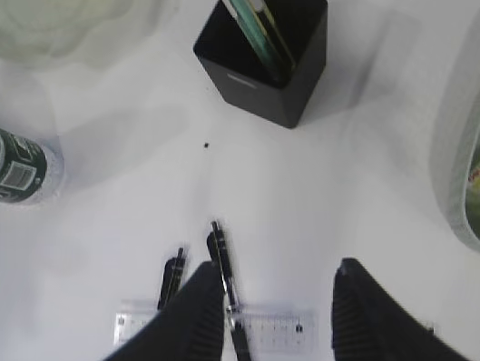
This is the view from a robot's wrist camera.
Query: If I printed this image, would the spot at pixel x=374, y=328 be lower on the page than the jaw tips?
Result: yes
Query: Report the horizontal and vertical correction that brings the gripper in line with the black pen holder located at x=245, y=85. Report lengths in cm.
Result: 1.7 centimetres left; 0.2 centimetres up
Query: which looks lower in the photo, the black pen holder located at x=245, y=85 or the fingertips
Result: the fingertips
